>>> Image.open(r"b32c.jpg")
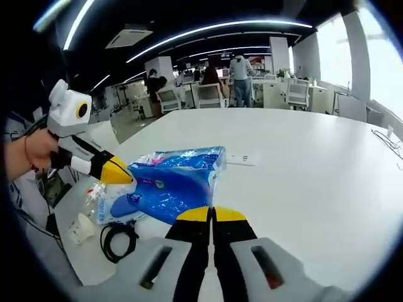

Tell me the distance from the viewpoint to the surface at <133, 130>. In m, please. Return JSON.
{"result_m": 3.20}
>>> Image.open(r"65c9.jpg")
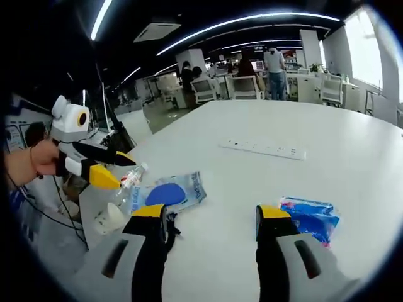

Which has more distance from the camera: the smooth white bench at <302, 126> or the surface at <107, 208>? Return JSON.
{"result": "smooth white bench at <302, 126>"}
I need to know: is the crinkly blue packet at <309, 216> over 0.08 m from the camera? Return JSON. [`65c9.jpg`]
{"result": true}
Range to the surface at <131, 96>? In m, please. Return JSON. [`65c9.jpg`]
{"result_m": 4.39}
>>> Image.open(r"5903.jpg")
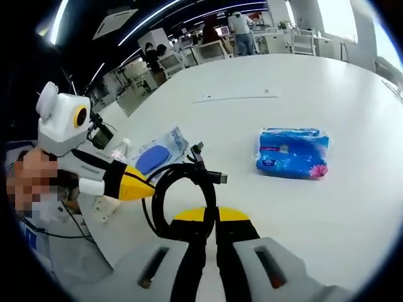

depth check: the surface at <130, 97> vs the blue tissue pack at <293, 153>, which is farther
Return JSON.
{"result": "surface at <130, 97>"}
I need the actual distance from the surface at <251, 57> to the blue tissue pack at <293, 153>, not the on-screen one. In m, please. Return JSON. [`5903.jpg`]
{"result_m": 0.77}
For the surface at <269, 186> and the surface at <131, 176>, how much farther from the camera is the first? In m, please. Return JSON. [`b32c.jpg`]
{"result_m": 0.13}
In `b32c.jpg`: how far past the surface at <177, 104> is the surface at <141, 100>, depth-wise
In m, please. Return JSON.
{"result_m": 1.17}
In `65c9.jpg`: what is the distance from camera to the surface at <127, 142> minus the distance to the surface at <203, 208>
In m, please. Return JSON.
{"result_m": 0.46}
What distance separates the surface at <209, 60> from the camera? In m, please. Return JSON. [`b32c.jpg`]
{"result_m": 2.80}
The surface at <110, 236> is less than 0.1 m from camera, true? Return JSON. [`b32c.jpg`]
{"result": false}
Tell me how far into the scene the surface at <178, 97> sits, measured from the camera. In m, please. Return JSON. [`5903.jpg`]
{"result_m": 0.55}
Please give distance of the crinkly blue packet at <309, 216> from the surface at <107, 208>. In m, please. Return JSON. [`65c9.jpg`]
{"result_m": 0.43}
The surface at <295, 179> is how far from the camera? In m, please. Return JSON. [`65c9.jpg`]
{"result_m": 0.26}
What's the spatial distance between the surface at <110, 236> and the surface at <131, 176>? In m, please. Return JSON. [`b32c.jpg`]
{"result_m": 0.22}
